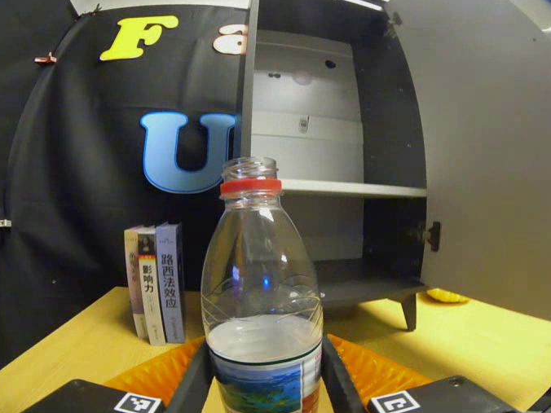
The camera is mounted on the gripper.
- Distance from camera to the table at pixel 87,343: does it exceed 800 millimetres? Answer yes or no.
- No.
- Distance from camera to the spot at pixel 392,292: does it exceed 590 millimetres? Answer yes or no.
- No.
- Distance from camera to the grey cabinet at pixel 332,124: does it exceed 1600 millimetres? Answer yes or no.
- No.
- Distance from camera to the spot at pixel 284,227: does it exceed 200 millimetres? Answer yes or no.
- No.
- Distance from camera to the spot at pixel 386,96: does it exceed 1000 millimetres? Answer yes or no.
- No.
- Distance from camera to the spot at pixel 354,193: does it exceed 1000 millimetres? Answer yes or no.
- No.
